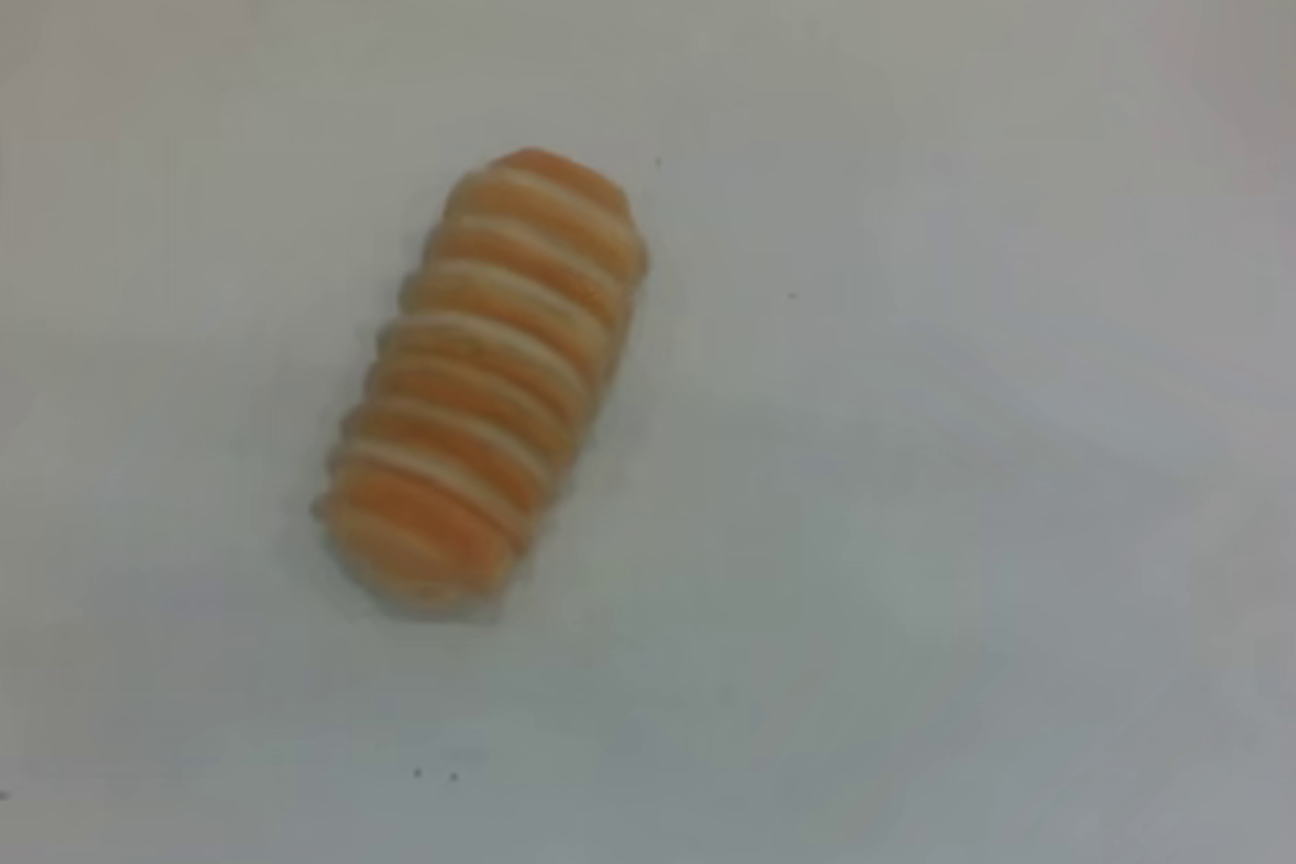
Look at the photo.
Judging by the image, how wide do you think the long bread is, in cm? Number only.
6.3

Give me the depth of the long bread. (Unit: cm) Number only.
45.4

